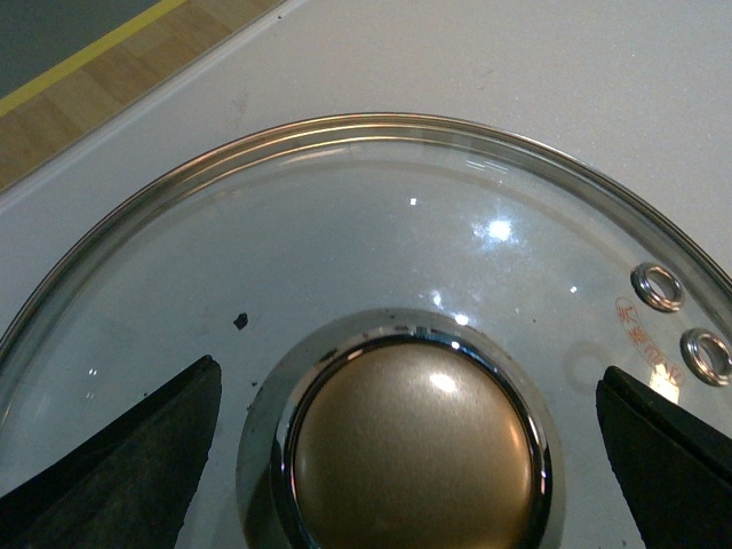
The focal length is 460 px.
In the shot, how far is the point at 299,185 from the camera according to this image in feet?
0.56

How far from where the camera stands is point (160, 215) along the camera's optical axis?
164 mm

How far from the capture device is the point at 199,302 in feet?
0.49

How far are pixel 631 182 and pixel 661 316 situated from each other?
55 millimetres

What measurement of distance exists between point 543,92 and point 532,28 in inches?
1.62

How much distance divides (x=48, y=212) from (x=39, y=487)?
0.14 meters

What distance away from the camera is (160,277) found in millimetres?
154

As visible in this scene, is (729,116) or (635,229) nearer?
(635,229)

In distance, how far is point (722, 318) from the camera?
143mm

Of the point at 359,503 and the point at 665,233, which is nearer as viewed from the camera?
the point at 359,503

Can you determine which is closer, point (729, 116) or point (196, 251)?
point (196, 251)

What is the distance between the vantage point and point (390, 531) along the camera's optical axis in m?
0.07

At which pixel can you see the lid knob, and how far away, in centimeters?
[418, 452], 7.8 centimeters

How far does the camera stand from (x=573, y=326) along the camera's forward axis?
0.15 metres

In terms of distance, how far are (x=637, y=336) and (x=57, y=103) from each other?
1406mm

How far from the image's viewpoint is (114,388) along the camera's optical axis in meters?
0.14

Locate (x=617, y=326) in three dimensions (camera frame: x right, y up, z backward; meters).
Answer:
(0.082, -0.015, -0.146)

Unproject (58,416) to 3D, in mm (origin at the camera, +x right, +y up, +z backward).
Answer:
(-91, -41, -135)
